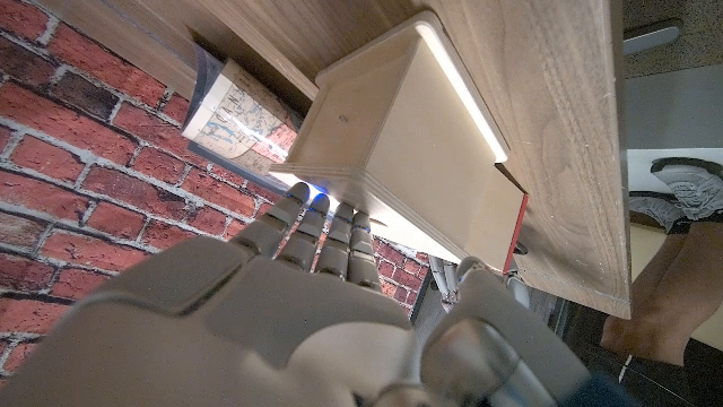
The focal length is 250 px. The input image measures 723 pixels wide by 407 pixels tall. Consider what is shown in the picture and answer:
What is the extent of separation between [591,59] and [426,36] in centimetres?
8.8

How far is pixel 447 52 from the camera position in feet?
0.501

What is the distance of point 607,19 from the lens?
0.115 metres

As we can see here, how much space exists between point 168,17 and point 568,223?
52.9cm

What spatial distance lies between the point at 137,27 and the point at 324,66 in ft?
1.085

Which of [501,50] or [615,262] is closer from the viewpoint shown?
[501,50]

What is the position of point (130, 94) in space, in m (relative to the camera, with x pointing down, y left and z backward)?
(-0.236, 0.511, -0.543)

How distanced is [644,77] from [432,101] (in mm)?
1189

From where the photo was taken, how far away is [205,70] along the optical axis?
369mm

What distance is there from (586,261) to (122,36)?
2.709ft

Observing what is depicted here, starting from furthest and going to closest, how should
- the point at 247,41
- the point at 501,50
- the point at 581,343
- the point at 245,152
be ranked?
the point at 581,343 → the point at 245,152 → the point at 247,41 → the point at 501,50

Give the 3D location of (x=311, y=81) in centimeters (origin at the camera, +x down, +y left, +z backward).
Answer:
(-13.5, 6.1, -28.2)

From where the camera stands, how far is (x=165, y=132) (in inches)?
23.31

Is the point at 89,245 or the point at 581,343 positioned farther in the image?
the point at 581,343

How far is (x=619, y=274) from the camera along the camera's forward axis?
382mm

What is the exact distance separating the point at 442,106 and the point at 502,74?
0.148 ft

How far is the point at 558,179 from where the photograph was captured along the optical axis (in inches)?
9.38

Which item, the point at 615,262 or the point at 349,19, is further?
the point at 615,262

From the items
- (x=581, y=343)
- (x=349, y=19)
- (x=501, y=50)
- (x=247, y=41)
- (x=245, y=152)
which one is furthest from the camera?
(x=581, y=343)

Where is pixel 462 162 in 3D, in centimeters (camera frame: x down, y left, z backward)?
(-3.3, -6.9, -17.9)

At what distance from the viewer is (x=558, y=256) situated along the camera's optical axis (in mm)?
430

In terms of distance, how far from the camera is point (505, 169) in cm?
26.3

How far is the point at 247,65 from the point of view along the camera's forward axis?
1.020 feet
